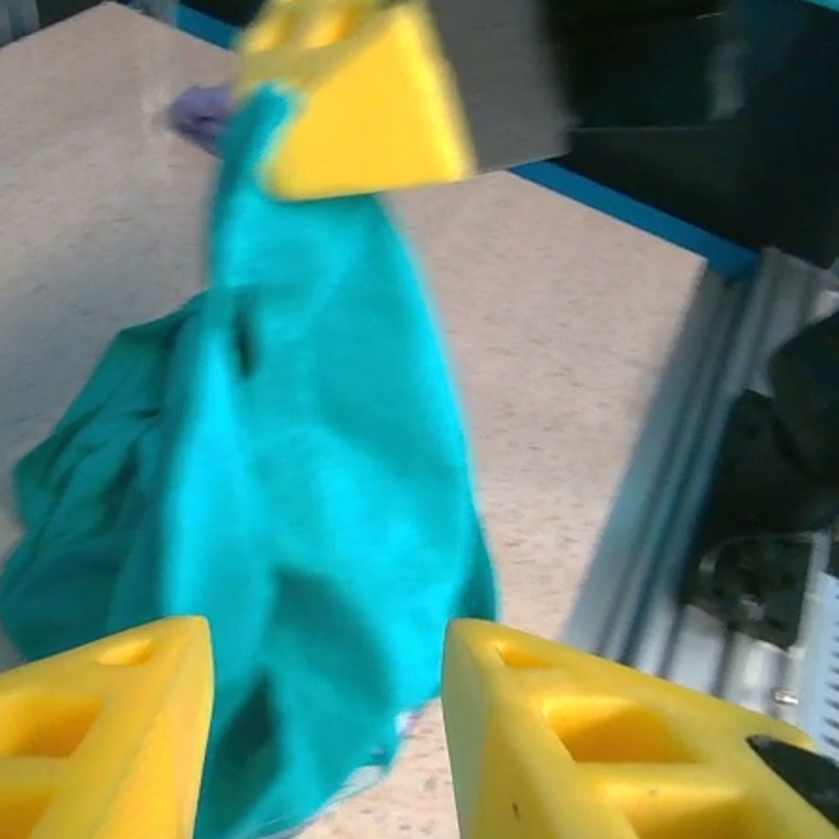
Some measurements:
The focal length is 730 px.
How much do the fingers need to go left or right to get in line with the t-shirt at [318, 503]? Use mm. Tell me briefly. 2 millimetres to the left.
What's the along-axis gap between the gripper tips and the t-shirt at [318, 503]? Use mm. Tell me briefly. Estimated 59 millimetres.
